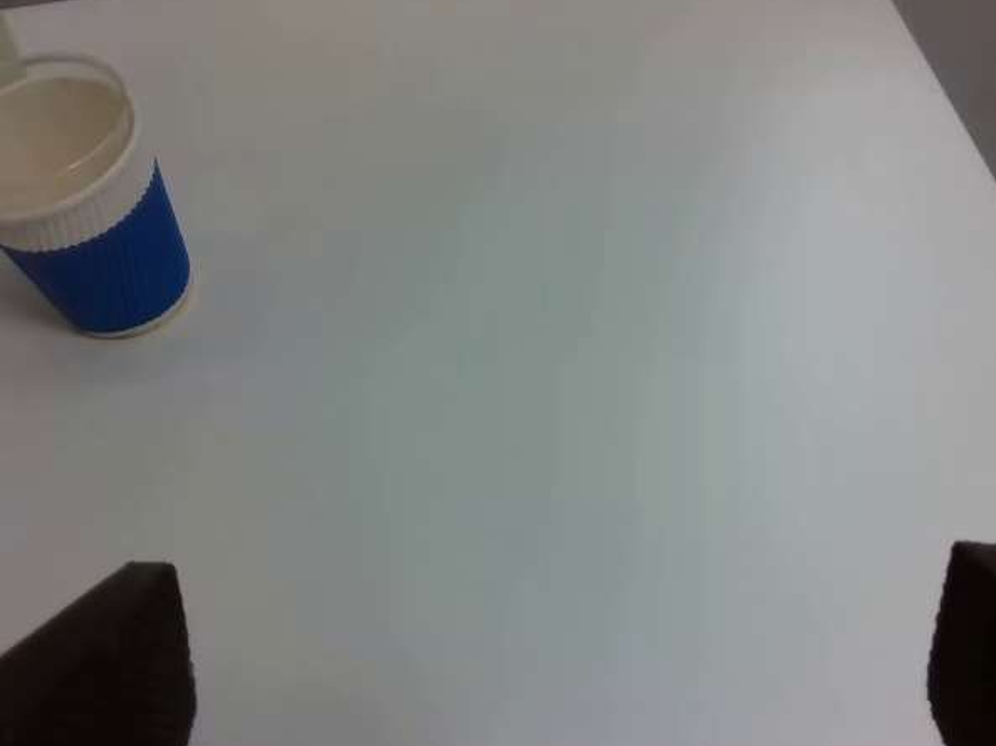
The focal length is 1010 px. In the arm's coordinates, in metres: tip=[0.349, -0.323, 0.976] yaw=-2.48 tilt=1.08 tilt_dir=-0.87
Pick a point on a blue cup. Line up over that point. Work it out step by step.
Blue cup: pixel (84, 190)
Spot straight below the gripper: below the picture
Error right in the picture ≈ -0.175 m
Error up in the picture ≈ 0.242 m
Picture right, in the arm's axes = (cos(yaw), sin(yaw)) = (cos(-2.48), sin(-2.48)) = (-0.789, -0.614)
Picture up, in the arm's axes = (-sin(yaw), cos(yaw)) = (0.614, -0.789)
Move = error right · picture right + error up · picture up = -0.175 · (-0.789, -0.614) + 0.242 · (0.614, -0.789) = (0.287, -0.083) m
Target = tip + move = (0.349, -0.323) + (0.287, -0.083) = (0.636, -0.406) m
Length of the move = √(0.287² + (-0.083)²) = 0.299 m
Already lined up (within 0.02 m)? 0.299 ≥ 0.02, so no
